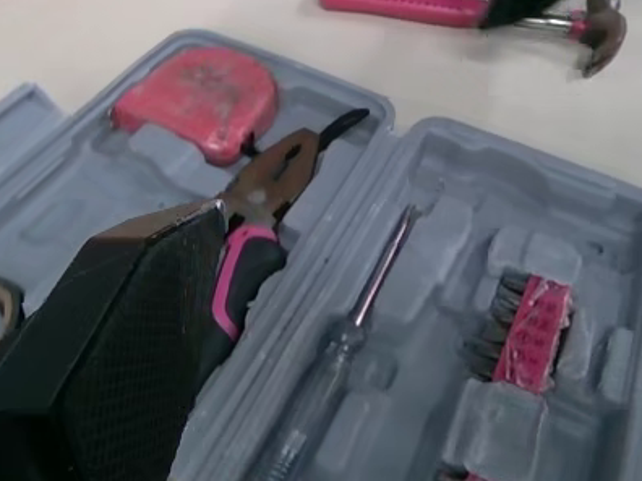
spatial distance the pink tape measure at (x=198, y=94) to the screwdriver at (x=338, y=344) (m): 0.131
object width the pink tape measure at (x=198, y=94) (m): 0.062
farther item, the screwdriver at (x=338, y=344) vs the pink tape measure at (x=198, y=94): pink tape measure
